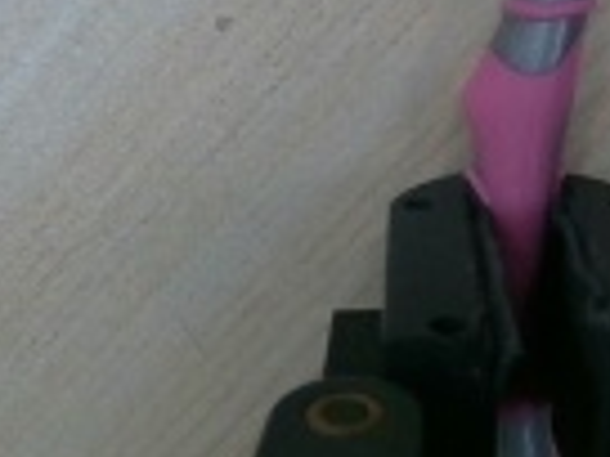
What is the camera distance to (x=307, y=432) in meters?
0.07

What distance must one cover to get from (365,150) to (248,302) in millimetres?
22

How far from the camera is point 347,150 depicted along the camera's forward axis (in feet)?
0.35

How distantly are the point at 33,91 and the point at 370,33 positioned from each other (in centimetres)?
3.7

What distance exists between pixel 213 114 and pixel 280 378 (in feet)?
0.10

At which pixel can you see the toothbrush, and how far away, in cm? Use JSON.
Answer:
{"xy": [518, 132], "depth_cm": 8.4}

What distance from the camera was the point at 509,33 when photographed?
0.323 feet

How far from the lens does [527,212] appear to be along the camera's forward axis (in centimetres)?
8.5

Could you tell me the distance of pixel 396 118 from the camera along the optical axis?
10.6 centimetres

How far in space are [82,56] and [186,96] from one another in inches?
0.46

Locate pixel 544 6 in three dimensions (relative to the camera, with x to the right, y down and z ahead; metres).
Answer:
(0.024, -0.023, 0.096)

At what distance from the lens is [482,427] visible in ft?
0.24

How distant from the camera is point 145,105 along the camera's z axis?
0.11m

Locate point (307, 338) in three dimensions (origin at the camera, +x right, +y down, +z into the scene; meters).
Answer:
(0.001, 0.013, 0.114)

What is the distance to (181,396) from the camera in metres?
0.12
